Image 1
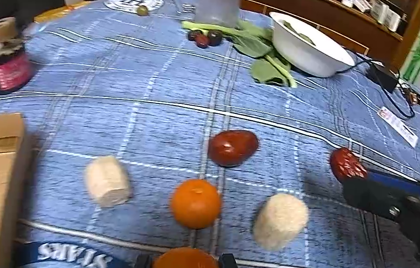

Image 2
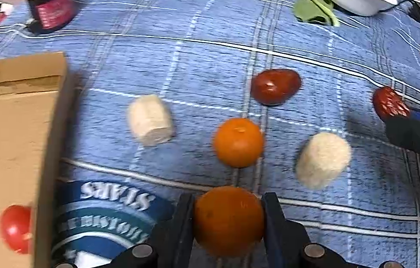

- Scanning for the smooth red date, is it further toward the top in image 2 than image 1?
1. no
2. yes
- 2
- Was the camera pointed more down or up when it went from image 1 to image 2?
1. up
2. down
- 2
